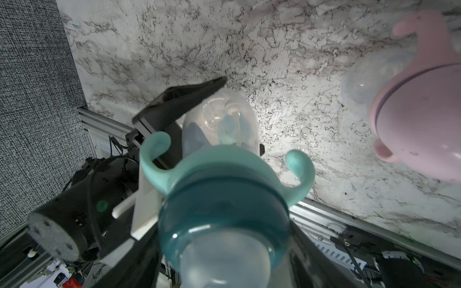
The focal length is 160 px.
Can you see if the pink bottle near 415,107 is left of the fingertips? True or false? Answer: False
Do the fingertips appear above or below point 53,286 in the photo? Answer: Above
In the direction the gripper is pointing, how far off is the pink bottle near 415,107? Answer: Approximately 4.5 centimetres
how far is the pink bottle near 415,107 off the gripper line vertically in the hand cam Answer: Up: 5.7 centimetres
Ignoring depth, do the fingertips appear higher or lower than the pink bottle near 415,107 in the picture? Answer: Lower
